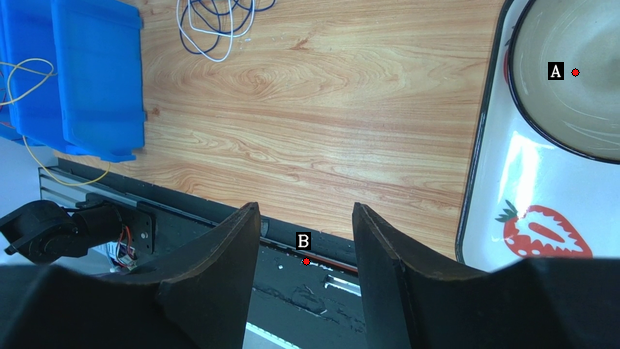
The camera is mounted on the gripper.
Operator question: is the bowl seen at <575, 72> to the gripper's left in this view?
no

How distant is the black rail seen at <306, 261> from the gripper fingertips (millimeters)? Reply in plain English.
Straight-line range from the fingertips to the black rail seen at <306, 261>: 239 millimeters.

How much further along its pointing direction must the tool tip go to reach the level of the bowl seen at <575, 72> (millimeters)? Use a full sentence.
Depth-wise, along the approach, the bowl seen at <575, 72> lies in front of the fingers by 113 millimeters.

